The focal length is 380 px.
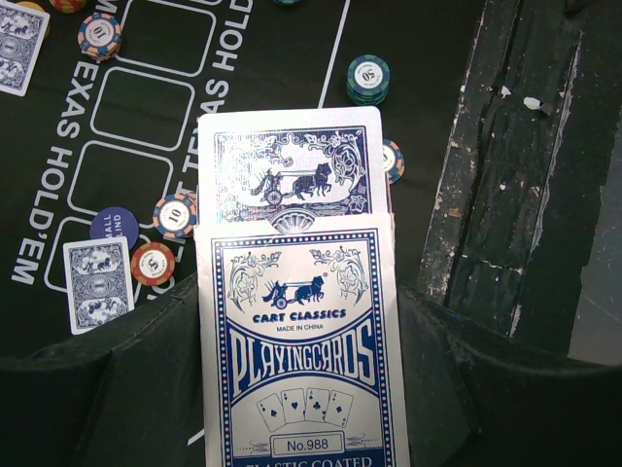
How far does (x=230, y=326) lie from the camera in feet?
0.303

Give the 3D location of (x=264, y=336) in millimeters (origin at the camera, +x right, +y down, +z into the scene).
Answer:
(-11, 27, 104)

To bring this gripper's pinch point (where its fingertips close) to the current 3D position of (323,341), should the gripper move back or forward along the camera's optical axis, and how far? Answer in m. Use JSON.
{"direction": "back", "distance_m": 0.030}

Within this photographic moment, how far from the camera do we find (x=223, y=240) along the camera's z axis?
0.408 ft

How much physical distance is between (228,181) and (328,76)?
0.952 ft

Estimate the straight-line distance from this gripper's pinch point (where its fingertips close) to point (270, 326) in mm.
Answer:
32

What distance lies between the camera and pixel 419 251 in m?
0.363

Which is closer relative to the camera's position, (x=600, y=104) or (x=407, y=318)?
(x=407, y=318)

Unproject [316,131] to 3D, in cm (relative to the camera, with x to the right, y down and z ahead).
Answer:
(0.4, -3.6, 13.1)

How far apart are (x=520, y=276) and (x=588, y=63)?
22.7 centimetres

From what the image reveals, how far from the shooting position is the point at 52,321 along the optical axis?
362 mm

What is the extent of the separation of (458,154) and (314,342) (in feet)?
1.050

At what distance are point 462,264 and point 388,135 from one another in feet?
0.474

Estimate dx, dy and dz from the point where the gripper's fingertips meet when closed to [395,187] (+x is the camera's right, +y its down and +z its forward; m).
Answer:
(0.090, -0.066, 0.221)

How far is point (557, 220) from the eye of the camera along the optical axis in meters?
0.366

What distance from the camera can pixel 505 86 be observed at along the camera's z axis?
38.1 centimetres

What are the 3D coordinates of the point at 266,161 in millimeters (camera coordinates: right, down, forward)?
(-13, -25, 130)

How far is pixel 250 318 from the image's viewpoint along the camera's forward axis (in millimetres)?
98

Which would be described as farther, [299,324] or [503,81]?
[503,81]

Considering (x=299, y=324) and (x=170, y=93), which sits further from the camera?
(x=170, y=93)

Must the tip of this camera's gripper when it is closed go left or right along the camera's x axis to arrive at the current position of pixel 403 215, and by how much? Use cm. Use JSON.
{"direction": "right", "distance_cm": 9.8}

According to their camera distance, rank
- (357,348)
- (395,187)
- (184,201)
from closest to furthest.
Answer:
1. (357,348)
2. (184,201)
3. (395,187)

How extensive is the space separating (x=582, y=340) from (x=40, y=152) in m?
0.559

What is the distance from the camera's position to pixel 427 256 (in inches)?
14.69

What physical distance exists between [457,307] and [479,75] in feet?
0.768

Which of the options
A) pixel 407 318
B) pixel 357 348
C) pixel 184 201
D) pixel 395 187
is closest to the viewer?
pixel 357 348

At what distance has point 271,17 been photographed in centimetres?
38.4
